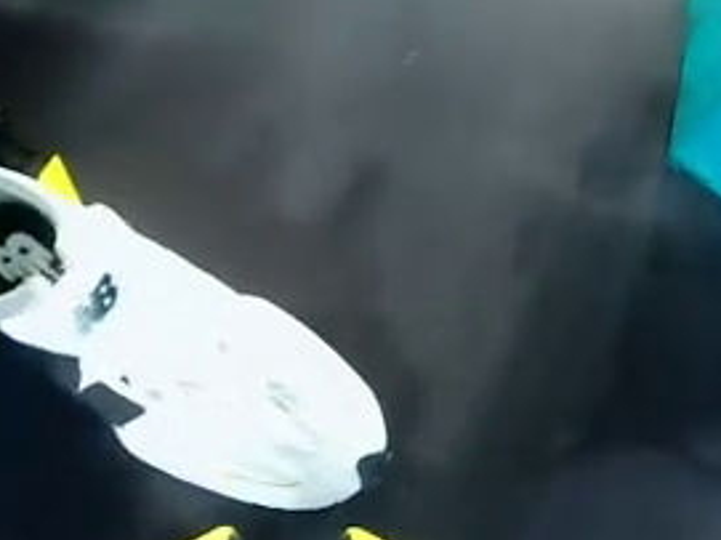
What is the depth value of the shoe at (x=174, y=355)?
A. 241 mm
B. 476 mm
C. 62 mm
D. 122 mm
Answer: A
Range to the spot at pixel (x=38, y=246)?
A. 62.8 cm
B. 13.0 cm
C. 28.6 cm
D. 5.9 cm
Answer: C
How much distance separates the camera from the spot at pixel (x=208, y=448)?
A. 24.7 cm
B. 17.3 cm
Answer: A
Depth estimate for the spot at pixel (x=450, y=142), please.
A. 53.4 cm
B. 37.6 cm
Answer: B
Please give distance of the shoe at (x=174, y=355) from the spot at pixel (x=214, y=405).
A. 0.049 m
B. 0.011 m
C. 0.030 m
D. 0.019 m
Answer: C
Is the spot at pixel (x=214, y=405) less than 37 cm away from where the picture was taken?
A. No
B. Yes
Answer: B
